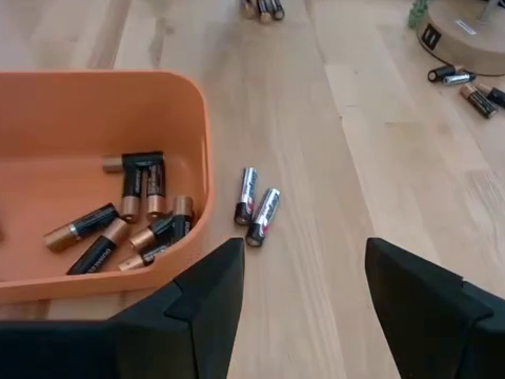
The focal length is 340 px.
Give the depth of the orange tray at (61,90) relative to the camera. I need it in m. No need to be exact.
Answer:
0.24 meters
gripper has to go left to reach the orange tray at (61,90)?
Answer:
yes
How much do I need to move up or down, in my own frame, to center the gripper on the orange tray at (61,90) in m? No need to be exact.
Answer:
up 0.04 meters
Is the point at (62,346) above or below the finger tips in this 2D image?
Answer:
below
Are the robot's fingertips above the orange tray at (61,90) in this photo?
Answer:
no
